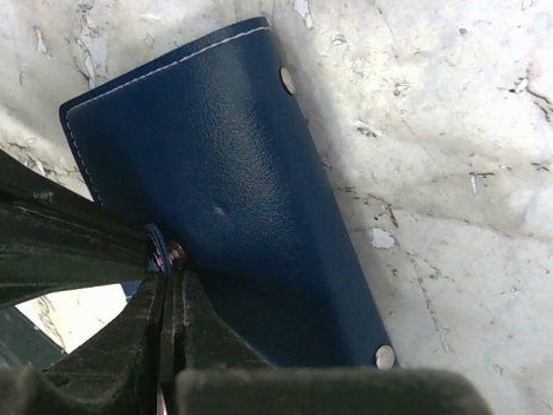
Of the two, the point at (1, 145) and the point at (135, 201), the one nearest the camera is the point at (135, 201).
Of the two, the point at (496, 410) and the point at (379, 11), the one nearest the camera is the point at (379, 11).
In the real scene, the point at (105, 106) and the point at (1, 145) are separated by 0.093 meters, point to point.
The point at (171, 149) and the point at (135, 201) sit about 0.023 meters from each other.
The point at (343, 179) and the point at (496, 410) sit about 0.070 meters from each other.
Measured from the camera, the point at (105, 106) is 0.134 meters away.
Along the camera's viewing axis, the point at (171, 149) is 0.128 meters out.
